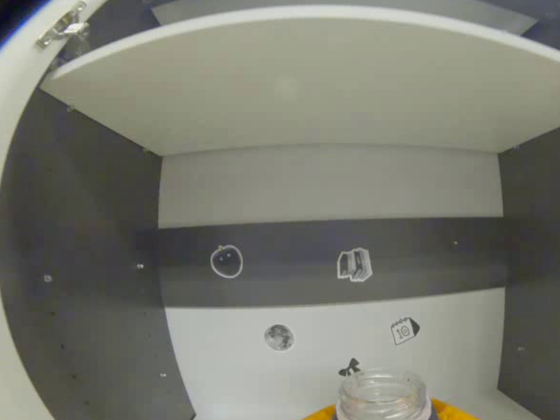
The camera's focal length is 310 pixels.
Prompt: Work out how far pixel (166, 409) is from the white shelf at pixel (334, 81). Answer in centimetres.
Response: 47.8 cm

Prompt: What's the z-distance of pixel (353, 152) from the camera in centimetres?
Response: 41.6 cm

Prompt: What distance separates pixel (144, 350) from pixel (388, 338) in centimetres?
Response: 33.3 cm

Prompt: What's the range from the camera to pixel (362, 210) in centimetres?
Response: 40.1 cm

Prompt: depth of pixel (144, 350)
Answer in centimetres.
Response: 33.0 cm

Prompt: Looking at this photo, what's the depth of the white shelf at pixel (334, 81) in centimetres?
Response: 24.6 cm

